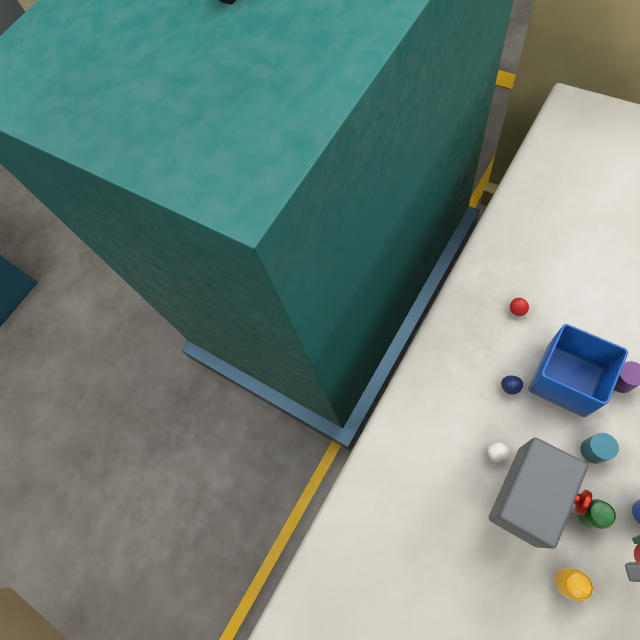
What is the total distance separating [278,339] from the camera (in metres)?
1.100

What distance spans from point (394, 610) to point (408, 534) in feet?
0.462

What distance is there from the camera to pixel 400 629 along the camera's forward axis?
3.111ft

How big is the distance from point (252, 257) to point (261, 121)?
23.2cm

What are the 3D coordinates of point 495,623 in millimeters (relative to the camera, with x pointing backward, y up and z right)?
(-931, -573, 331)

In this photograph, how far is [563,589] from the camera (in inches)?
34.95

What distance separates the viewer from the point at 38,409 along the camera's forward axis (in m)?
2.138

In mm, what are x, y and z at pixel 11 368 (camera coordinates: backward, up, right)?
(-2240, -221, -1403)

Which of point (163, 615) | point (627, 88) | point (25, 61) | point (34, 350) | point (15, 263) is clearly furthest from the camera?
point (15, 263)

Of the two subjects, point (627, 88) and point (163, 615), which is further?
point (163, 615)

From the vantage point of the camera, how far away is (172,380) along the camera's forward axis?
6.900ft

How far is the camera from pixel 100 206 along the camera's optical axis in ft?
3.072

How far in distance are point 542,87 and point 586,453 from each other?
1.251 metres

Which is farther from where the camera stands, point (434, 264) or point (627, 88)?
point (434, 264)

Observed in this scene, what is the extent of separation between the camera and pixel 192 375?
2099 mm

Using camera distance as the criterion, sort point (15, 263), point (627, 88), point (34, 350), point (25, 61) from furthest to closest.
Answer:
point (15, 263)
point (34, 350)
point (627, 88)
point (25, 61)

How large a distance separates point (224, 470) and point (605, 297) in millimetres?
1440

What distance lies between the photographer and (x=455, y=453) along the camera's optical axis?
3.487 feet

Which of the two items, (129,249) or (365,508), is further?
(129,249)

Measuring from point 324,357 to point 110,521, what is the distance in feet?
4.169

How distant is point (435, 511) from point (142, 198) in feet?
2.695

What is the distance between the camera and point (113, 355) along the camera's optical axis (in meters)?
2.193

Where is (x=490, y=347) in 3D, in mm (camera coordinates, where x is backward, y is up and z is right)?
(-1146, -64, 396)
